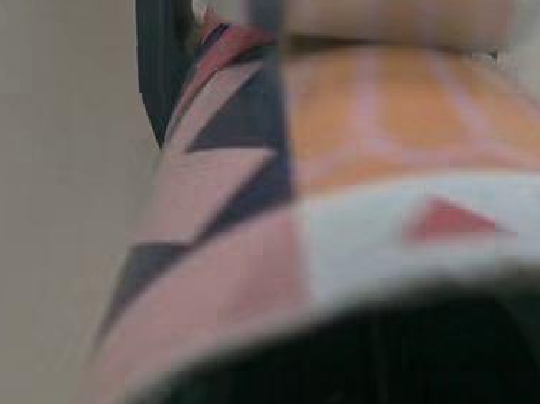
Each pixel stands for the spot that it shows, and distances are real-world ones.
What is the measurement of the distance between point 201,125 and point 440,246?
0.121 feet

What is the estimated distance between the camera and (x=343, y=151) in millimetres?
49

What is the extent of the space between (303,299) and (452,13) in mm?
40

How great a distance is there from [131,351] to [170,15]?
0.108 metres

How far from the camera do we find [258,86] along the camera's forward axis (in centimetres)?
6.6

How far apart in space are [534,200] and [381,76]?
0.078 ft

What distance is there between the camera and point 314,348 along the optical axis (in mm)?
79

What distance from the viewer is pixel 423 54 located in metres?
0.066

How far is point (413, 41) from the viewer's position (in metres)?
0.067

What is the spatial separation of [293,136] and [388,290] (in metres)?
0.021

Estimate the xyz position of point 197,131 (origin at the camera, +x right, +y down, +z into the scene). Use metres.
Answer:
(-0.008, -0.008, 0.068)

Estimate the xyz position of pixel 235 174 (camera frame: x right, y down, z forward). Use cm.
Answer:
(-0.3, -0.3, 5.3)

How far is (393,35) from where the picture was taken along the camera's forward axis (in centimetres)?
6.7

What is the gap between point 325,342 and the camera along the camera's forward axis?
0.264 feet

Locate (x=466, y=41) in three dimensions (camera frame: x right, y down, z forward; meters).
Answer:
(0.024, -0.019, 0.066)

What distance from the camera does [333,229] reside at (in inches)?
1.64

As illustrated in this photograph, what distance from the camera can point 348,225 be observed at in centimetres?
4.2

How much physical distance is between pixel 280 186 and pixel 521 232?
1.9cm
